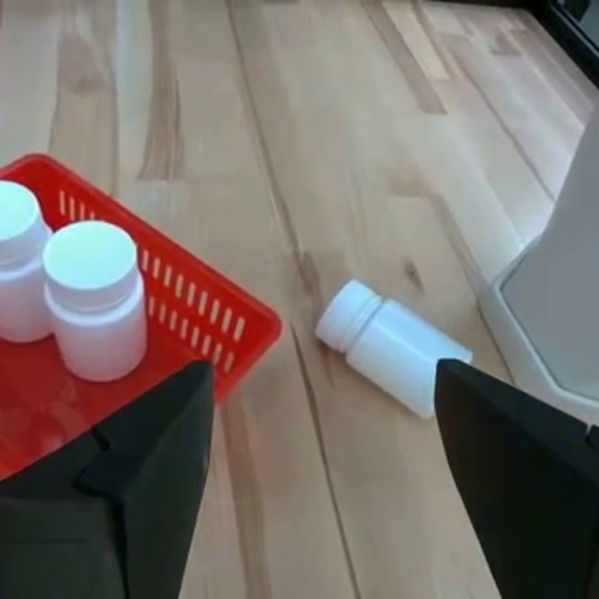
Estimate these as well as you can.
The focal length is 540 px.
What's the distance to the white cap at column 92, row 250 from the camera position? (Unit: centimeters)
21.1 centimeters
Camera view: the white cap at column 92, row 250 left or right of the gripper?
Left
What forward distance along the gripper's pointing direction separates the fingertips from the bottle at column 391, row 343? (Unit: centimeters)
13.6 centimeters
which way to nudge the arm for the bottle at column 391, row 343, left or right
Right
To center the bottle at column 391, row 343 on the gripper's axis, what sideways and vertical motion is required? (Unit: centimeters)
Right by 3.9 centimeters, then down by 5.5 centimeters
